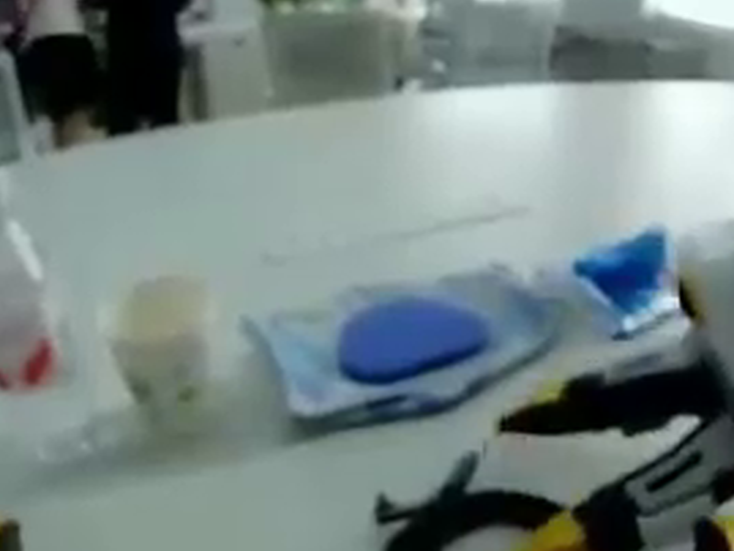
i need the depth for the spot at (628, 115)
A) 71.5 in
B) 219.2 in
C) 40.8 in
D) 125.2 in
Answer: C
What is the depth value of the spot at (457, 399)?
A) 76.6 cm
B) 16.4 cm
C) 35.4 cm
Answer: C
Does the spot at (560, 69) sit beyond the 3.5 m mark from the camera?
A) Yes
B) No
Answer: B
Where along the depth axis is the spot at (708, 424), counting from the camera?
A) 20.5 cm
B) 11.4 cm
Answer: A
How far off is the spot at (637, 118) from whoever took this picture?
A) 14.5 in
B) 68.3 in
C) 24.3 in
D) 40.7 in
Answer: D
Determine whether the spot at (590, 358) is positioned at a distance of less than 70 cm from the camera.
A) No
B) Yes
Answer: B
